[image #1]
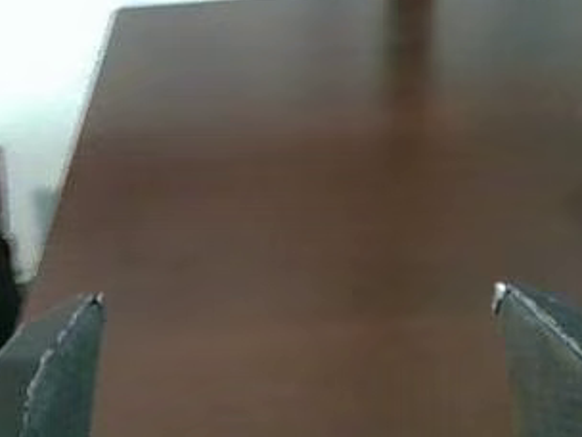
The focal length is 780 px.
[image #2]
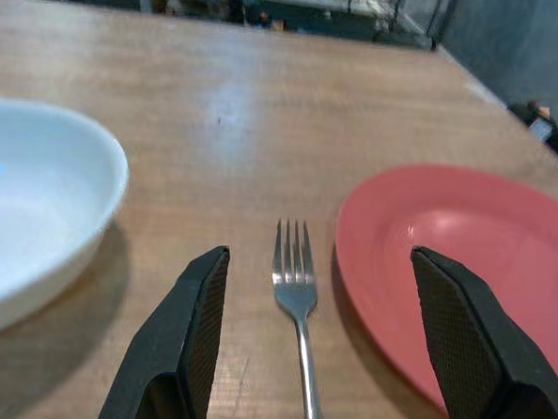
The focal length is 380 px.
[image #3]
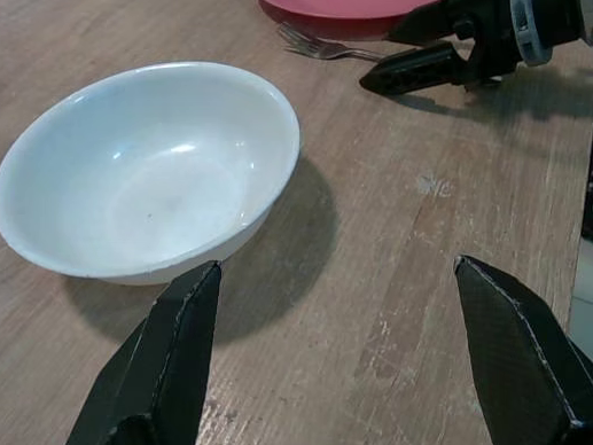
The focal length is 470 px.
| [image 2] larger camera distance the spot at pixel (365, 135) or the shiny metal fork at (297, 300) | spot at pixel (365, 135) |
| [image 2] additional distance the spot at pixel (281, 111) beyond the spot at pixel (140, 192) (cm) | 11.7 |
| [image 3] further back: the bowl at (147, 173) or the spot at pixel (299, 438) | bowl at (147, 173) |
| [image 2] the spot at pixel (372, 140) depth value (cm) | 32.9 |
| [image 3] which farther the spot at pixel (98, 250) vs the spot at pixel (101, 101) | spot at pixel (101, 101) |
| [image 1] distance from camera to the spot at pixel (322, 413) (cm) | 29.8 |
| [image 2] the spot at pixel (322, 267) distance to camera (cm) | 20.4 |
